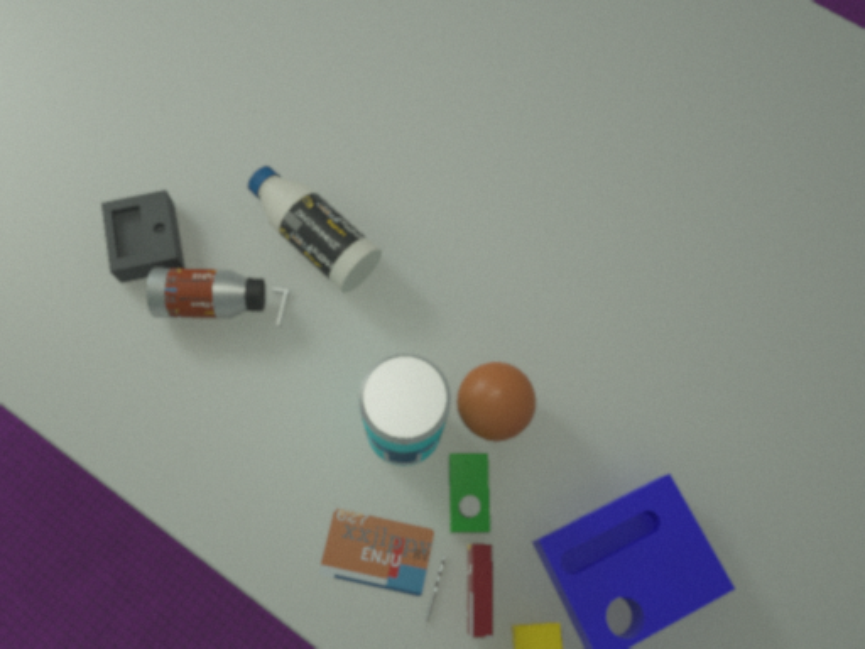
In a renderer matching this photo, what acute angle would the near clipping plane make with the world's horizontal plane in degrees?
19
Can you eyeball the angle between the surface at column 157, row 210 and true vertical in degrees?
90
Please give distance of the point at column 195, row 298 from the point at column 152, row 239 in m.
0.08
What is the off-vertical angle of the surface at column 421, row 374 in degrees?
89
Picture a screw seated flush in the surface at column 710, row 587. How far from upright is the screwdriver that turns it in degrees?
0
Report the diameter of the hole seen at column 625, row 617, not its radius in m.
0.03
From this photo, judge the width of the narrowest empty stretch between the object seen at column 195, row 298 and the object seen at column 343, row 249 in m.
0.04
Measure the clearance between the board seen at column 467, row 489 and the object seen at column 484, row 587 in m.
0.01
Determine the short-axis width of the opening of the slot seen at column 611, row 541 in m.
0.02
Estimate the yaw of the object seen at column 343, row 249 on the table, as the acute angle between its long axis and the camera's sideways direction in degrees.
43
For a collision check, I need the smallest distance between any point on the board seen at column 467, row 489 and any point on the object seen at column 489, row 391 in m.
0.01
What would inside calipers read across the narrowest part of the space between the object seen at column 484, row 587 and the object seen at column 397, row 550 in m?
0.03
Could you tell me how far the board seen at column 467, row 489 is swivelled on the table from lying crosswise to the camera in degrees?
90
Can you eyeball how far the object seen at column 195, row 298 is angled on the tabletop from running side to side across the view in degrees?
0
